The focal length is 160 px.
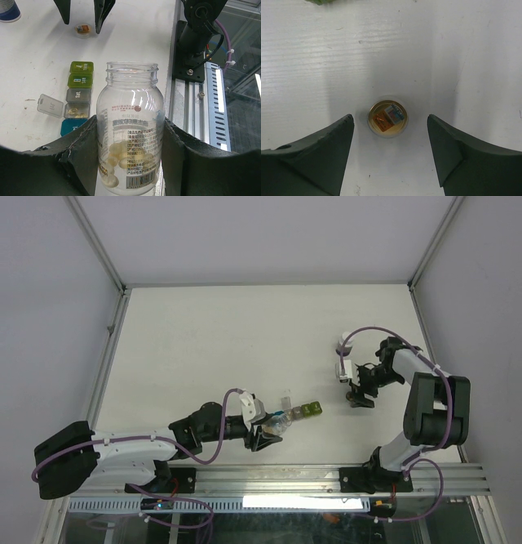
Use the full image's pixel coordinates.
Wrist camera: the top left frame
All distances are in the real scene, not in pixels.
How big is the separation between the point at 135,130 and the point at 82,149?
0.034 metres

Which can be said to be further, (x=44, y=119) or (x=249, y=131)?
(x=249, y=131)

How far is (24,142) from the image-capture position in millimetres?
238

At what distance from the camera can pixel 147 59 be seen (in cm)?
35.3

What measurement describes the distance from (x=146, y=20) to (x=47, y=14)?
0.817ft

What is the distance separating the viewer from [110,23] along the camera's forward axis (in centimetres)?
39.9

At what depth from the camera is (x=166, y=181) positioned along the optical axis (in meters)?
0.111

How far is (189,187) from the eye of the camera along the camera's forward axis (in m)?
0.070

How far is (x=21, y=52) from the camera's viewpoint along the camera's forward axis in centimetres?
32.1

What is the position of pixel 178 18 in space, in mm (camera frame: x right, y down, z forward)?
(135, -229, 447)

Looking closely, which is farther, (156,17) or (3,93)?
(156,17)

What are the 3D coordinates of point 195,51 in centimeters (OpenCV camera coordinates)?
(14.3, -10.7, 35.1)

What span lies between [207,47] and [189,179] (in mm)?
403

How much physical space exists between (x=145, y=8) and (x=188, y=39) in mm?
192

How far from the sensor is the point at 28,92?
0.919 feet

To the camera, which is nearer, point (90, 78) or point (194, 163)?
point (194, 163)

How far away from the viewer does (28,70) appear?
0.989ft

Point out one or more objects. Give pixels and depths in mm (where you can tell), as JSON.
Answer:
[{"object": "clear pill bottle", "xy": [131, 122]}, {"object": "containers", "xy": [77, 95], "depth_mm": 262}]
